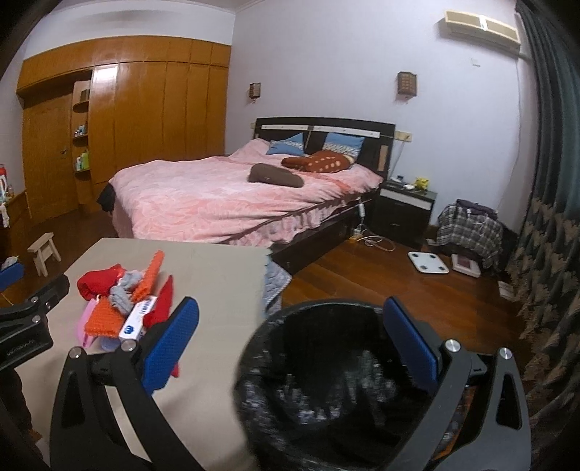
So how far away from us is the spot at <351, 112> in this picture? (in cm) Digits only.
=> 203.4
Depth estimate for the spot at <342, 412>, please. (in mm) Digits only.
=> 327
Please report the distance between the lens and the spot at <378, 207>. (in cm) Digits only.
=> 182.2
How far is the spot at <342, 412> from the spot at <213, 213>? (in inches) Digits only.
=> 31.7
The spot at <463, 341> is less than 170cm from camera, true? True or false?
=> True
